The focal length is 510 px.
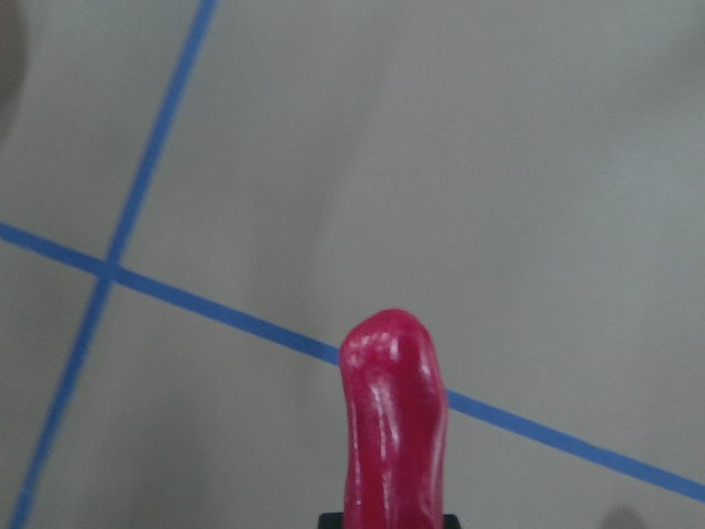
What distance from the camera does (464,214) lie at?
1.018 feet

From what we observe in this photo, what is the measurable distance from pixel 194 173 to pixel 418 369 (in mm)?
225

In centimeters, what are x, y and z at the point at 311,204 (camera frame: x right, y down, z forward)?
(-2.5, -3.8, 31.2)

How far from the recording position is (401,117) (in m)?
0.315

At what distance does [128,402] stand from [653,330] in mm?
317

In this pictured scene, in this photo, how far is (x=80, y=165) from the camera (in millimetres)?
315

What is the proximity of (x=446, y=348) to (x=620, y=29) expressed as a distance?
0.225 m

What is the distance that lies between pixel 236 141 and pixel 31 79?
0.446 ft

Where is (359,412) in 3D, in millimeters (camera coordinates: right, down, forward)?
(2, 40, 141)

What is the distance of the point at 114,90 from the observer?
0.318 m

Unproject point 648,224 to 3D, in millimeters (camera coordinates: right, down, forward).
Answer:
(179, -26, 308)

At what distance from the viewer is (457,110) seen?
1.031 feet

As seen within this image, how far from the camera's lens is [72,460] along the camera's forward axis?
30.5 cm

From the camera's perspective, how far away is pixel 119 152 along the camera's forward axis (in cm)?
31.6

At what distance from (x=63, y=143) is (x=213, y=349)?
0.159 meters

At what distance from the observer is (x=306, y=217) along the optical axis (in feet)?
1.022

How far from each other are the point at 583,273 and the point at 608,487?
0.415 ft

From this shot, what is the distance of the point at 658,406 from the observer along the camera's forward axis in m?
0.302
